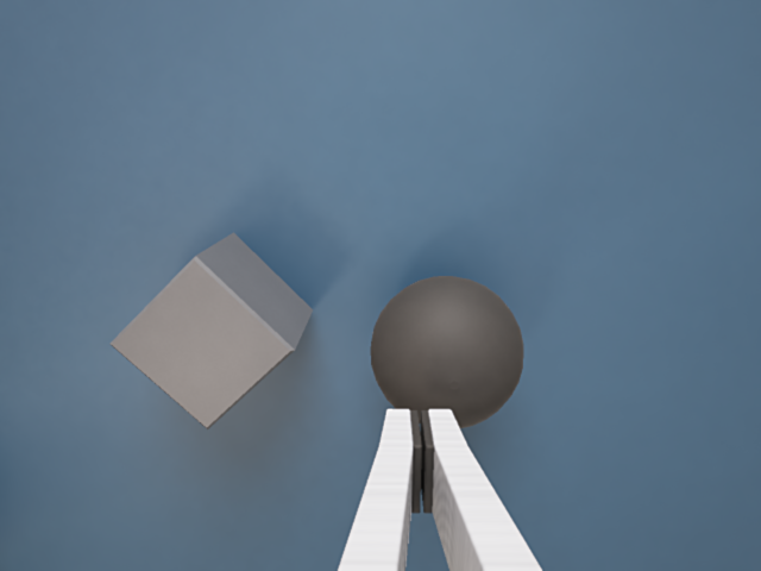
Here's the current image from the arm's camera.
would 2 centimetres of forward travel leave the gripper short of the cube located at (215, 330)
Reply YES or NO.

YES

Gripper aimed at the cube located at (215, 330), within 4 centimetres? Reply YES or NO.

NO

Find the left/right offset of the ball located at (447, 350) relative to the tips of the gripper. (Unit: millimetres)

Right by 11 millimetres

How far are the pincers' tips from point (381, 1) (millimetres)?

154 millimetres

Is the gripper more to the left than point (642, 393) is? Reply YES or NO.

YES

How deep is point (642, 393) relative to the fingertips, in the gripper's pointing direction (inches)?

3.1 inches

